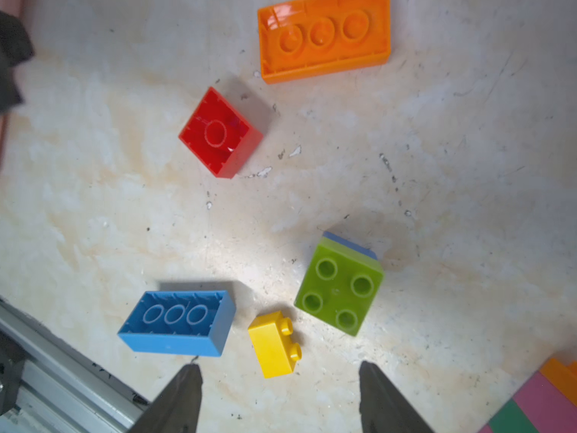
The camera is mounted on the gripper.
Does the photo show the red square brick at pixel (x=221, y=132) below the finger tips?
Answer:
No.
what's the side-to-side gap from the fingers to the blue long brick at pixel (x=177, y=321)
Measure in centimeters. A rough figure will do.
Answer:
Left 6 centimeters.
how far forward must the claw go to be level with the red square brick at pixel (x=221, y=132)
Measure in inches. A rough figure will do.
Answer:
3 inches.
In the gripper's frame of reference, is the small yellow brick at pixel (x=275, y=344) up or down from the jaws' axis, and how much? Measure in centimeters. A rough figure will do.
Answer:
Down 4 centimeters.
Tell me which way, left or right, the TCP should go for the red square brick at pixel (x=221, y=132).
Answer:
Left.
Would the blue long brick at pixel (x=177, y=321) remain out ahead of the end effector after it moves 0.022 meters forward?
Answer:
Yes.
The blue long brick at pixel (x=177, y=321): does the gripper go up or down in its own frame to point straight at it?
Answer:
Down.
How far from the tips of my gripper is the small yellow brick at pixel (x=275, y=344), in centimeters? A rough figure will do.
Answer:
6 centimeters.
